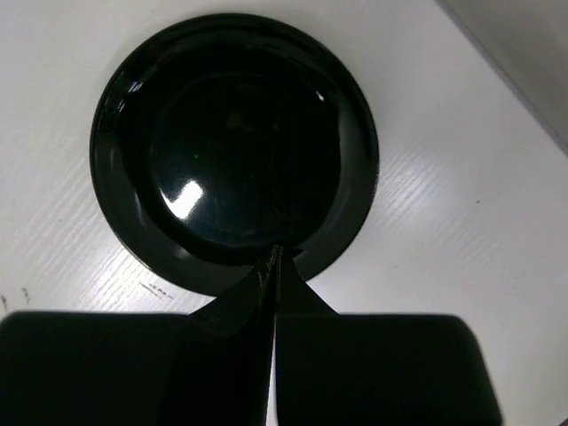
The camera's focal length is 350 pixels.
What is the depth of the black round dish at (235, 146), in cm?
18.2
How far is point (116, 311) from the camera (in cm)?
21.7
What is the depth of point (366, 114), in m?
0.184
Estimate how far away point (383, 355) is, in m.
0.032
